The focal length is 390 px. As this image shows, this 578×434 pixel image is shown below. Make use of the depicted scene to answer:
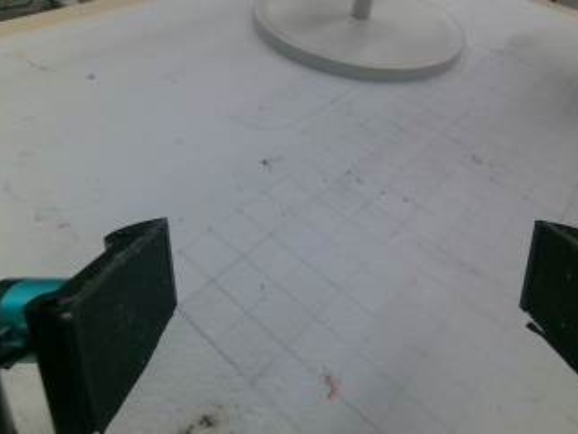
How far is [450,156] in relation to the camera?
0.265m

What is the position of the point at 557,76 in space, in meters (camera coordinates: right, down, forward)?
(0.261, -0.136, 0.365)

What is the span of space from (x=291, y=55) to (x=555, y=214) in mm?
233

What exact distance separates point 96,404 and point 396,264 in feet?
0.535

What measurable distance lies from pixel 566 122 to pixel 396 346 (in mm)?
267

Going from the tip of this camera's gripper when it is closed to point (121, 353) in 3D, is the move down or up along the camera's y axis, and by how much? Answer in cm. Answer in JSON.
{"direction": "down", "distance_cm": 1.8}

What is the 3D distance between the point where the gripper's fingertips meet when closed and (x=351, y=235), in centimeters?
10.2

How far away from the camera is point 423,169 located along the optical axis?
10.00 inches

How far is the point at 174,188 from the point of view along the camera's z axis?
0.737 ft

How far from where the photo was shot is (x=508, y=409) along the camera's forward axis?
157mm

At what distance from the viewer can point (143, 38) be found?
337 millimetres

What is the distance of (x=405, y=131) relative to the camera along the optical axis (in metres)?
0.281

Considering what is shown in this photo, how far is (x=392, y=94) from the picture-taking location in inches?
12.28

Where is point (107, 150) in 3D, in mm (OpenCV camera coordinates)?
(-109, -40, 240)

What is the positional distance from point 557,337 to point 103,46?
0.359 metres

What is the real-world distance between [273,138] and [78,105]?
0.436 ft

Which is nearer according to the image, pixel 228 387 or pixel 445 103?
pixel 228 387

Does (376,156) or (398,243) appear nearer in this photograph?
(398,243)

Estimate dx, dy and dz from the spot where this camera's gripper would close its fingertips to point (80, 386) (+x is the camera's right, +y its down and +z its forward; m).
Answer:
(-0.047, 0.019, -0.052)

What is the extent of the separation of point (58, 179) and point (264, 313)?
140 mm

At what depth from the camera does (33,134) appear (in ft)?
0.803

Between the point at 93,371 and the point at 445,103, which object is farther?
the point at 445,103

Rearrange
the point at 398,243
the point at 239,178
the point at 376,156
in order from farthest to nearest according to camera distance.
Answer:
the point at 376,156, the point at 239,178, the point at 398,243

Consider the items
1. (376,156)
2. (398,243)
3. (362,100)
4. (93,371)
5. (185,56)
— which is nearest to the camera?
(93,371)

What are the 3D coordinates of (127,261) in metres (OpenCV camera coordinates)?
(-0.029, 0.008, 0.071)

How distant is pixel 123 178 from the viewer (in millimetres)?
227

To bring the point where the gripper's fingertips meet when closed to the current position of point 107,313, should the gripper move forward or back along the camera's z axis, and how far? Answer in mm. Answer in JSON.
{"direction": "back", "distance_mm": 46}
